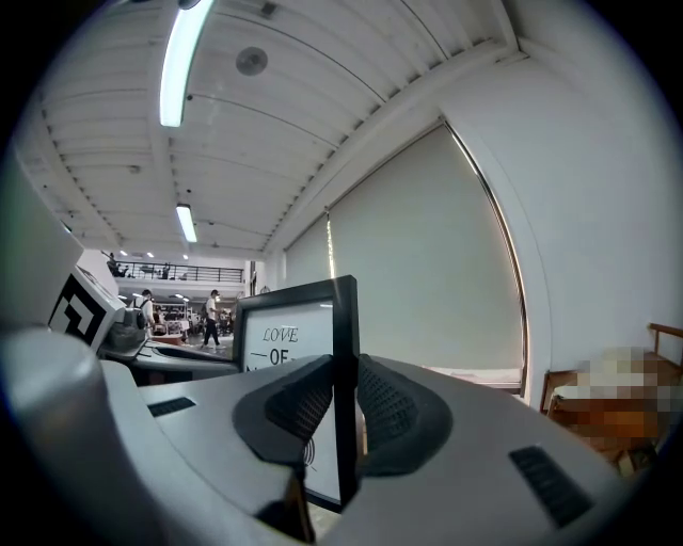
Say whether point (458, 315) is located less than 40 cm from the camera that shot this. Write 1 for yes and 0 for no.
0
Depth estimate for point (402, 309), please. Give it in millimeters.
Maybe 1500 mm.
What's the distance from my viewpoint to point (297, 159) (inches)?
It's roughly 79.7 in from the lens.
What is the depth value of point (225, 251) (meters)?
It's 3.935 m away.
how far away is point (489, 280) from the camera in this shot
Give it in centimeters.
The camera is 94.0 cm from point (489, 280).
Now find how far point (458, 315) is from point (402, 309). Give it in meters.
That's roughly 0.519 m.
